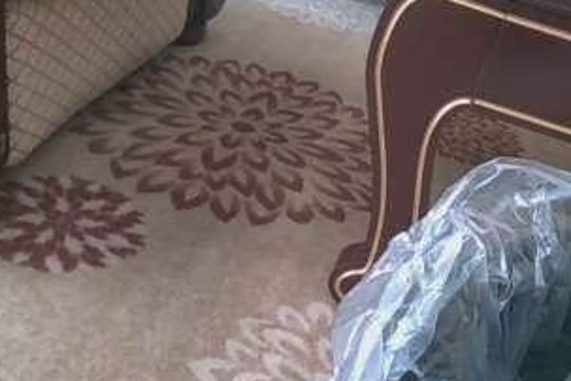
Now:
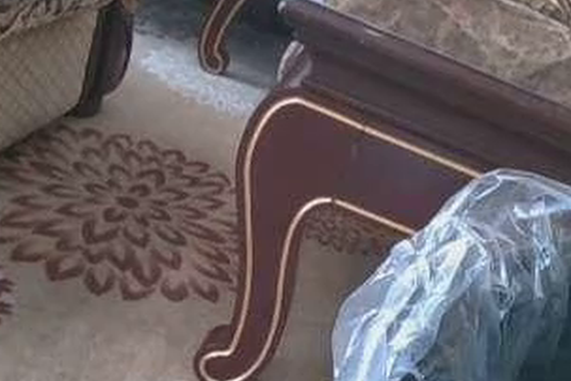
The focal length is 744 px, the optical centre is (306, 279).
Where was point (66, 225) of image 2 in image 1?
[186, 154]
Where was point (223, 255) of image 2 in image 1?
[344, 174]
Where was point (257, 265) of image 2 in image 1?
[392, 175]
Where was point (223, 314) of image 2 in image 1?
[352, 232]
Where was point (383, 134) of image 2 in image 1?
[528, 21]
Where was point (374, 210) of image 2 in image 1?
[515, 107]
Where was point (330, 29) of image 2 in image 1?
out of view
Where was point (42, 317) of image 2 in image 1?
[175, 246]
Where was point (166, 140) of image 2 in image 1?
[273, 62]
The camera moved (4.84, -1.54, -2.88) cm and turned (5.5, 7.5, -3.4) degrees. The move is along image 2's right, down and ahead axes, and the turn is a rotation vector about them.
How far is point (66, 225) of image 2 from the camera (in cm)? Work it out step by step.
In image 1: (186, 154)
Lens distortion: small
With the camera's turn undone = (186, 154) rotated by (-5.5, -7.5, 3.4) degrees = (91, 214)
Disparity in x = 91 - 66 = 25 px
Pixels from centre = 91 - 306 = -215 px
Depth = (focal length · move right - pixels from centre · move ahead) / disparity = (744 · 4.84 - (-215) · (-2.88)) / 25 = (3600.96 - 619.2) / 25 = 2981.76 / 25 = 119.3 cm
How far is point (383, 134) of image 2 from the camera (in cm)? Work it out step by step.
In image 1: (528, 21)
Lens distortion: small
With the camera's turn undone = (528, 21) rotated by (-5.5, -7.5, 3.4) degrees = (433, 115)
Disparity in x = 433 - 383 = 50 px
Pixels from centre = 433 - 306 = 127 px
Depth = (focal length · move right - pixels from centre · move ahead) / disparity = (744 · 4.84 - 127 · (-2.88)) / 50 = (3600.96 - (-365.76)) / 50 = 3966.72 / 50 = 79.3 cm
